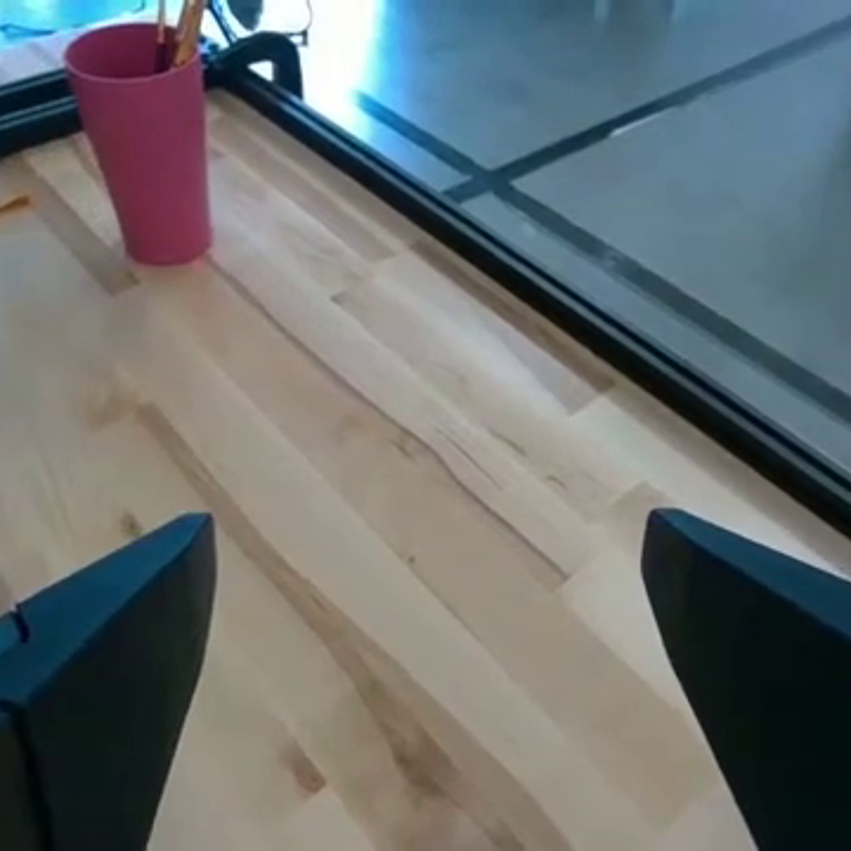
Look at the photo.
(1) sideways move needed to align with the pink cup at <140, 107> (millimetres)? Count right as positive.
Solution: -142
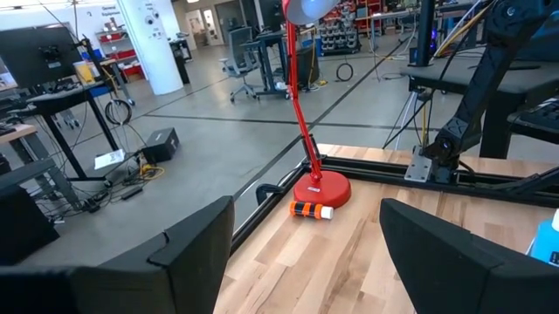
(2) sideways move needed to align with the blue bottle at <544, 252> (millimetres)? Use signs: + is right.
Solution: 318
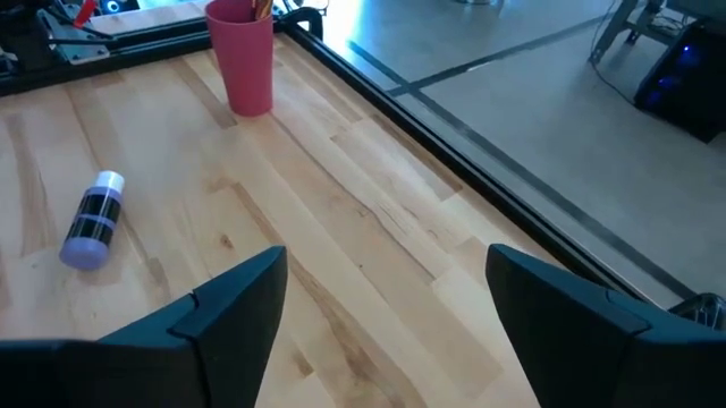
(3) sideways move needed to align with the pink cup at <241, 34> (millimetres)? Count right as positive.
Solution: -146
